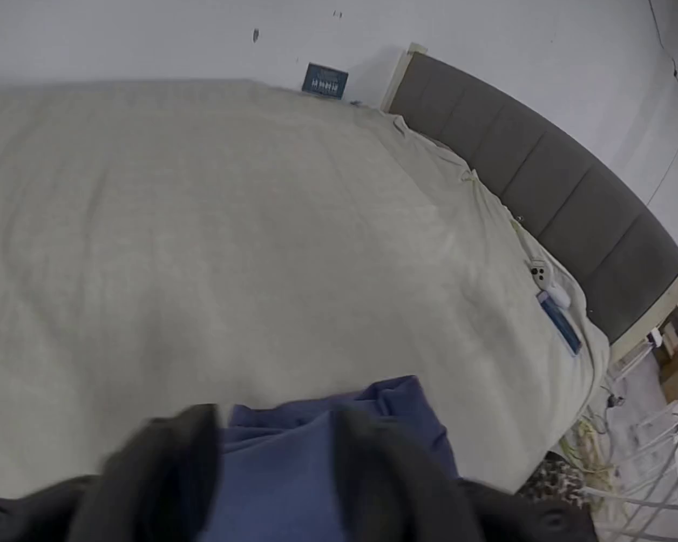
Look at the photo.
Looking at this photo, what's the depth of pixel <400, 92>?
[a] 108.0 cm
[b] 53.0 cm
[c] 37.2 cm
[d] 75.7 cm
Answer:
[a]
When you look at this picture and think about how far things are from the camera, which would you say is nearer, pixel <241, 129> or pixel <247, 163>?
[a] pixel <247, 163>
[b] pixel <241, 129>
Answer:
[a]
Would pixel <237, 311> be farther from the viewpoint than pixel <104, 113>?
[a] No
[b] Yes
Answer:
[a]
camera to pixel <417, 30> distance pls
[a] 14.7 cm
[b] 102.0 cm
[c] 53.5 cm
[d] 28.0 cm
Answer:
[b]
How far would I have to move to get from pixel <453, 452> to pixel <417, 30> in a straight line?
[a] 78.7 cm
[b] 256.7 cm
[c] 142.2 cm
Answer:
[c]
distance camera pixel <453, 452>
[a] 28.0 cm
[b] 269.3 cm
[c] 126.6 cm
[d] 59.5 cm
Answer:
[a]
